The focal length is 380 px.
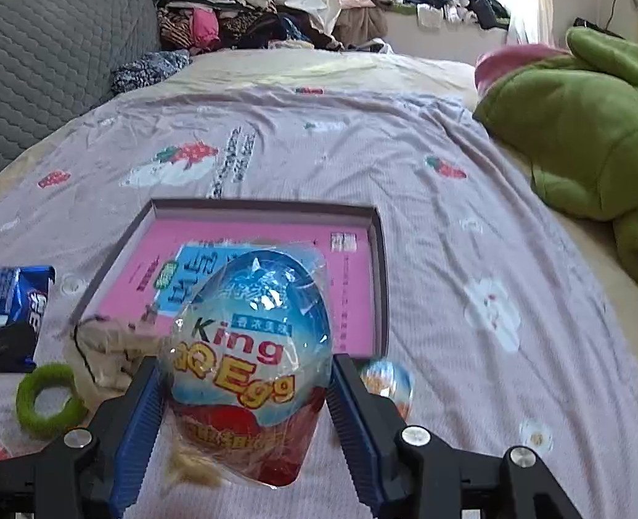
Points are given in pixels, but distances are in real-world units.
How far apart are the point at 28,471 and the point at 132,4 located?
1.77 metres

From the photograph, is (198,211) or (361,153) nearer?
(198,211)

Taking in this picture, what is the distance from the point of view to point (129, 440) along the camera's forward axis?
6.8 cm

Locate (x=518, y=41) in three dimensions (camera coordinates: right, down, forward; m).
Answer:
(1.564, -1.572, 2.186)

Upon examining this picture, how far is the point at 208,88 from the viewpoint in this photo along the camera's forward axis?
3.287ft

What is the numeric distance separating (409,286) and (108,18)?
144.3cm

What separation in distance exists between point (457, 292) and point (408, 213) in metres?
0.15

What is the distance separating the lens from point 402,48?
239.1 centimetres

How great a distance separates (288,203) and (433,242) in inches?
7.42

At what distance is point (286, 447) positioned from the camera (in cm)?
10.0

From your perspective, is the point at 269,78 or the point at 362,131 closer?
the point at 362,131

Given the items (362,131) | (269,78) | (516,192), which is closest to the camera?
(516,192)

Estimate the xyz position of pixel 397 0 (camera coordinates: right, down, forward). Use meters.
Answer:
(0.651, -1.825, 2.222)

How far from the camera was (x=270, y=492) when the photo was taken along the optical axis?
0.23 meters

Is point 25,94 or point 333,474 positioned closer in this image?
point 333,474

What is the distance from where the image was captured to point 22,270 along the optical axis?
151 millimetres

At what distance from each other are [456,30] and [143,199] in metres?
2.71

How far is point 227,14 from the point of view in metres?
1.60

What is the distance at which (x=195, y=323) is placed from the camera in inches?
3.86

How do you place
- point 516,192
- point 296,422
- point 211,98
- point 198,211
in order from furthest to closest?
point 211,98
point 516,192
point 198,211
point 296,422

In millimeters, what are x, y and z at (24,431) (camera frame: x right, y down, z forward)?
(-250, 154, 231)

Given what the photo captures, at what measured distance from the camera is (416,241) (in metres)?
0.46

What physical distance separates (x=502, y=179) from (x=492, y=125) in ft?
0.76
